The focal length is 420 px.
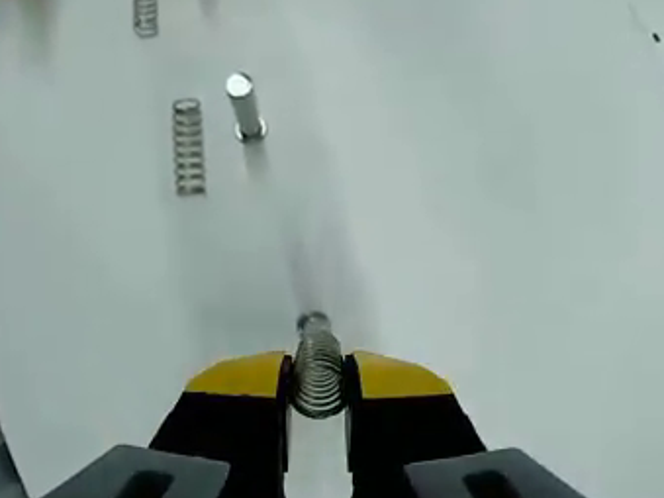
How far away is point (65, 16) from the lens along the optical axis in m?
0.212

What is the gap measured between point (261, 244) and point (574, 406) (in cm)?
22.4

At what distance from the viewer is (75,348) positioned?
19.8 centimetres

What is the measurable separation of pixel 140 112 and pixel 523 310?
0.253m

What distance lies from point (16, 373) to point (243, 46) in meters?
0.248

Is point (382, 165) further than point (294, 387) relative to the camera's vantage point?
Yes

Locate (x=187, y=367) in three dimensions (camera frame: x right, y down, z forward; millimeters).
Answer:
(-74, 65, 204)

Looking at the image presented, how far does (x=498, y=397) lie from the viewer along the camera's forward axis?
21.9cm

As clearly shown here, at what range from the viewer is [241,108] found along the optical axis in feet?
0.575

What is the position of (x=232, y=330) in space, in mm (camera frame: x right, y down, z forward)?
(-51, 43, 208)

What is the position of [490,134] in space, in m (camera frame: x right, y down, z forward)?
(0.098, -0.067, 0.233)

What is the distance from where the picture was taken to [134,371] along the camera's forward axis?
7.89 inches

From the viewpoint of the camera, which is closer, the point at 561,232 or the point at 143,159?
the point at 143,159

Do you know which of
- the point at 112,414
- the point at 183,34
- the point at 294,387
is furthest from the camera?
the point at 183,34

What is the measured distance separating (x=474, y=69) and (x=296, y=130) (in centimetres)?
12.3

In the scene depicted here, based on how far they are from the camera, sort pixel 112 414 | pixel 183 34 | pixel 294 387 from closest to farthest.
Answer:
pixel 294 387
pixel 112 414
pixel 183 34

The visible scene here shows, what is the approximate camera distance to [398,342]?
21.6cm

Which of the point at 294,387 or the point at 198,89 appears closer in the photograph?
the point at 294,387

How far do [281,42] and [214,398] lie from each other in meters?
0.210

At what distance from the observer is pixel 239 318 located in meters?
0.209

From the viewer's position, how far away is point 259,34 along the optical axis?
0.735 ft

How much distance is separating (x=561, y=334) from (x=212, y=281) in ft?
0.680

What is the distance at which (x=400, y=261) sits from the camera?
0.721 feet
